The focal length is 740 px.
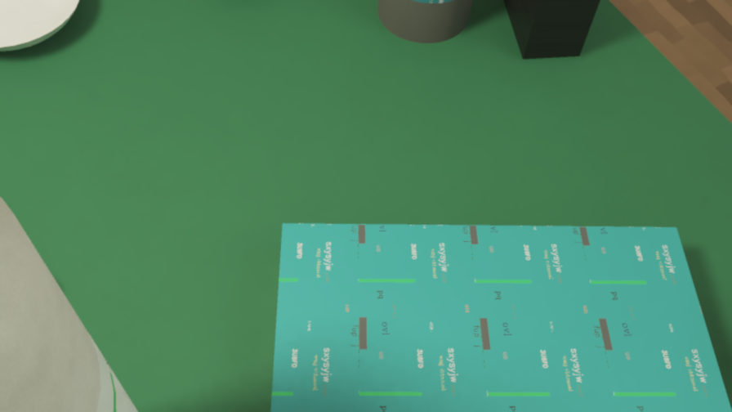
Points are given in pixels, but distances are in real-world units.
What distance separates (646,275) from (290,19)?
34.0 cm

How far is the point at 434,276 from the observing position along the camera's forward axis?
426mm

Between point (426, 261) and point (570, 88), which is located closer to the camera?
point (426, 261)

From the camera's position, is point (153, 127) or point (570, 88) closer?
point (153, 127)

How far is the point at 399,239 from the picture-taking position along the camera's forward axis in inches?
17.32

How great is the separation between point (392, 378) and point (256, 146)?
208 mm

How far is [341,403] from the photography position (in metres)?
0.38

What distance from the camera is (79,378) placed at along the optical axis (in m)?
0.24

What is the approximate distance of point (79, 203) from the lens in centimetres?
48.9

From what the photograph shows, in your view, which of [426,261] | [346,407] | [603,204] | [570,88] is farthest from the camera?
[570,88]

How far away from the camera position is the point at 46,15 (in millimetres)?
586

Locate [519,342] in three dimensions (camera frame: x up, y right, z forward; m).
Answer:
(-0.075, 0.084, 0.404)

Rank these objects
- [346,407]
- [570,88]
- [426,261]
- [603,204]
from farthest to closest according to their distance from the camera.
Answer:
[570,88]
[603,204]
[426,261]
[346,407]

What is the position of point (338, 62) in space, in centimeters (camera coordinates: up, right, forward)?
(11.1, -2.1, 57.3)

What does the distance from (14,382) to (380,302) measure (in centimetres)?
24.2

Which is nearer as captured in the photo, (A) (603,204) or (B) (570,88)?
(A) (603,204)

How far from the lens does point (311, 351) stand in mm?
397

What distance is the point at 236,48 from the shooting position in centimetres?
57.8

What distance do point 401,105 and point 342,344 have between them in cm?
21.5

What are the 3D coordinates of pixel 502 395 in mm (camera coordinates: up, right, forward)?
(-99, 71, 387)

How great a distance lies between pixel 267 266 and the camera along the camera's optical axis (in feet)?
1.53

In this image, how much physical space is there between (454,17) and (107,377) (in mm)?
404

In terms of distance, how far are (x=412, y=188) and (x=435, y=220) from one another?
0.03 m
